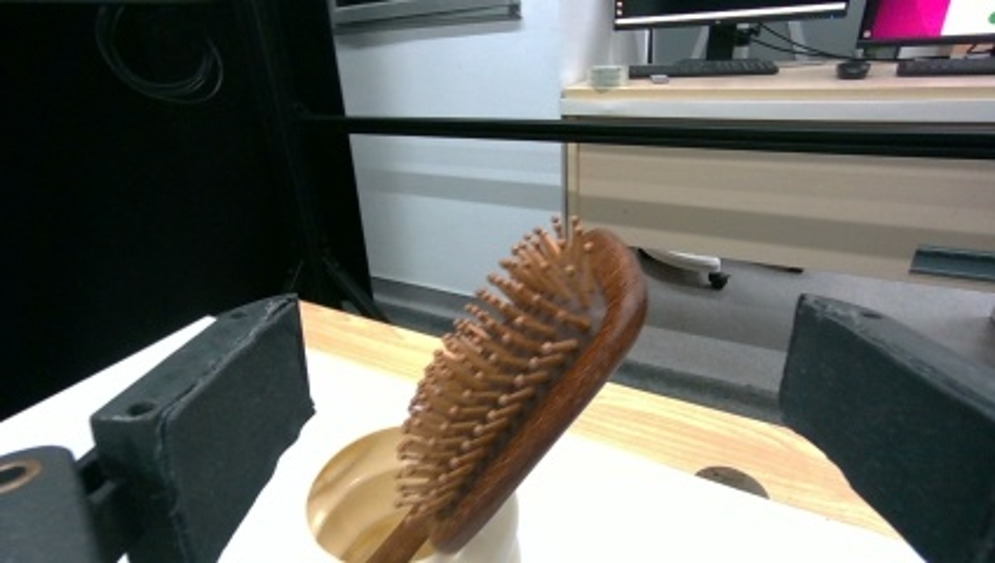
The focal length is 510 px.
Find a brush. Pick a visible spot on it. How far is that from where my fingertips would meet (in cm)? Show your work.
Where the fingertips would meet: at (536, 311), depth: about 11.2 cm
Brush: at (526, 360), depth: about 15.9 cm
Forward = object depth - fingertip depth = 15.9 - 11.2 = 4.7 cm
Right of the fingertips: about 0.1 cm
Down from the fingertips: about 1.8 cm
Distance = sqrt(forward^2 + right^2 + down^2) = sqrt(4.7^2 + 0.1^2 + 1.8^2) = 5.0 cm
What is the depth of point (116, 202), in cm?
120.4
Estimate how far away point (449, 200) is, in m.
1.584
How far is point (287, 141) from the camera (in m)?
1.372
